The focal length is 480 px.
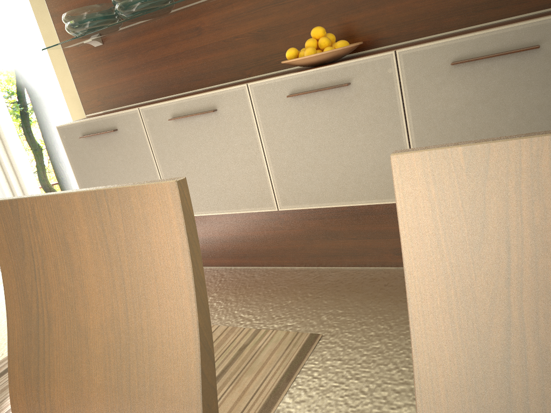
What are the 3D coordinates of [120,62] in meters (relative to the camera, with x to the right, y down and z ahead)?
(-0.86, -0.80, 2.65)

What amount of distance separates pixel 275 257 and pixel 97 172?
1068 mm

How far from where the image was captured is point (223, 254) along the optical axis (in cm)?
285

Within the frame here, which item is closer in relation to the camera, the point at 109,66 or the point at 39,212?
the point at 39,212

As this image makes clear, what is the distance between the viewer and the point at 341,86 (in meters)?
1.76

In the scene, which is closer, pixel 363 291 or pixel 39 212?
pixel 39 212

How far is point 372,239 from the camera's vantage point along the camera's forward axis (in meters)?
2.37

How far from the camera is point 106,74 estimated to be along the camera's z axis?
2728 mm

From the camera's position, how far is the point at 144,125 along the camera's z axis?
7.56 ft

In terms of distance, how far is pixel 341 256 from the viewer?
2.48 m

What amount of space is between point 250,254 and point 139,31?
1.35 metres

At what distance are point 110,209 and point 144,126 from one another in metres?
1.84

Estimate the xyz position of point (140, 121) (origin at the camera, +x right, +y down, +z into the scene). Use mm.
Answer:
(-651, -410, 2296)

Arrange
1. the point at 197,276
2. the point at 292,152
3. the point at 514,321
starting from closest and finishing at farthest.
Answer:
the point at 514,321, the point at 197,276, the point at 292,152

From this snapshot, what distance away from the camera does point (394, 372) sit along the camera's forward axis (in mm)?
1656

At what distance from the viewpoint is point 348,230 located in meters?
2.41

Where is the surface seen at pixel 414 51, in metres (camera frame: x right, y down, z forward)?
(0.48, -0.53, 1.64)

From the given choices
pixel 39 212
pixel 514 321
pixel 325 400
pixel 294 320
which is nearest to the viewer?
pixel 514 321

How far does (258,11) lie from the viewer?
2.19 metres

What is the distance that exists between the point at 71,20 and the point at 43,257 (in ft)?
6.74

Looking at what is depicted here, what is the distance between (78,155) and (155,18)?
2.74ft

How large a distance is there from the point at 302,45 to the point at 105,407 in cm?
188

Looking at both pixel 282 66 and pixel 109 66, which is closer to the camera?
pixel 282 66
